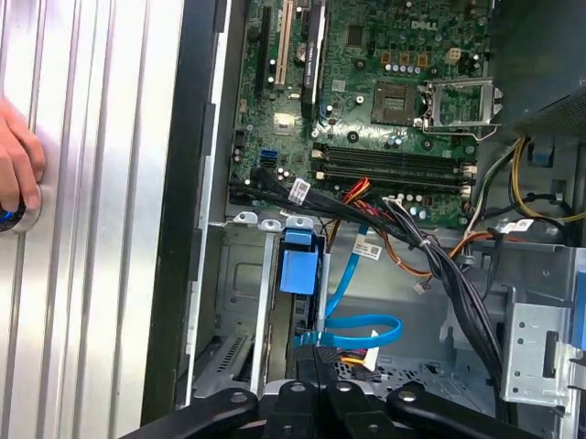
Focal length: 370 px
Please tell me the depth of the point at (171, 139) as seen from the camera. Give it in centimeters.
It's 21.3 centimeters away.
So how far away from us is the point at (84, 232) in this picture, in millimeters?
Its depth is about 394 millimeters.
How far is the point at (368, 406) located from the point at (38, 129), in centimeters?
It comes to 44.6 centimeters.
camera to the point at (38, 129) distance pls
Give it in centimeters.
Its depth is about 39.5 centimeters.
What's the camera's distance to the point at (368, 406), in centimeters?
I'd say 10.3 centimeters.
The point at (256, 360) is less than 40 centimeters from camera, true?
yep
